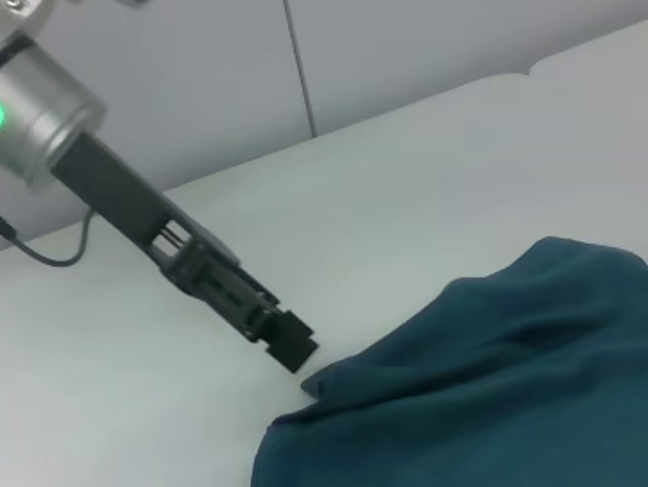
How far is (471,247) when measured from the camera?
2.149ft

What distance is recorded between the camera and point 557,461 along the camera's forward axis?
465mm

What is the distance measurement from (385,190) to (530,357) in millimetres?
245

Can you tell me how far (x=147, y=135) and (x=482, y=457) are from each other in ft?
1.421

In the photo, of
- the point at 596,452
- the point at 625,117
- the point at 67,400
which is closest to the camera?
the point at 596,452

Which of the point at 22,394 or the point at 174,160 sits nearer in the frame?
the point at 22,394

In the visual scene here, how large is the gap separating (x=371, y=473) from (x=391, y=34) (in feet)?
1.484

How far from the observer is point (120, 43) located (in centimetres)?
77.6

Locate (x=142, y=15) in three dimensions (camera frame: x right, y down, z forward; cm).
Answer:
(-12.8, -16.1, 77.1)

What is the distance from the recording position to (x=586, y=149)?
2.409ft

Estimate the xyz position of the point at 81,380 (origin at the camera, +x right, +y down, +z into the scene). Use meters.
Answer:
(-0.141, 0.079, 0.618)

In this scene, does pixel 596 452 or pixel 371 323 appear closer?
pixel 596 452

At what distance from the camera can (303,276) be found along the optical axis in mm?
669

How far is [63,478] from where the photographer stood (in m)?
0.540

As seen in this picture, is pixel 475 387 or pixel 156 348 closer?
pixel 475 387

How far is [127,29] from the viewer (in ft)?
2.538

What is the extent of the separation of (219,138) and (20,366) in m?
0.268

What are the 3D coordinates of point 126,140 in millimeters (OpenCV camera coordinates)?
(-148, -77, 811)

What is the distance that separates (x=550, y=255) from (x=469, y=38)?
0.320 metres

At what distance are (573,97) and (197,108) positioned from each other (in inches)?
10.80

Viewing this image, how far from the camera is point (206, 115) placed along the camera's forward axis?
826 millimetres

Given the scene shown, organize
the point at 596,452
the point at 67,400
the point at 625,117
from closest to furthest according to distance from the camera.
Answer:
the point at 596,452 < the point at 67,400 < the point at 625,117

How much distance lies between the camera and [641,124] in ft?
2.455
